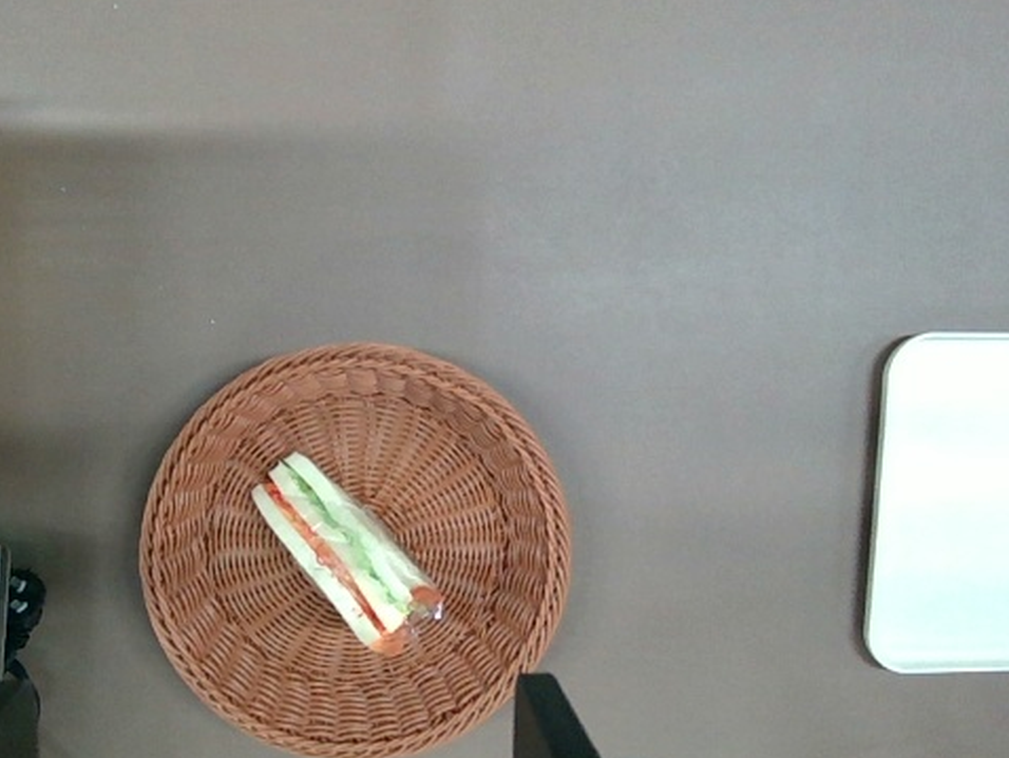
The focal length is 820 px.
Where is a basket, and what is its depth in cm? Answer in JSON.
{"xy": [216, 611], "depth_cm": 59.2}
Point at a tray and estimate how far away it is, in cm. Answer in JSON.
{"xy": [965, 505], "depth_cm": 62.7}
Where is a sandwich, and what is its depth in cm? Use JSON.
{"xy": [343, 552], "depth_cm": 51.5}
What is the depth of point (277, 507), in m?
0.552
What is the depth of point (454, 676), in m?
0.594
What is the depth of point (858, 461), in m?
0.623
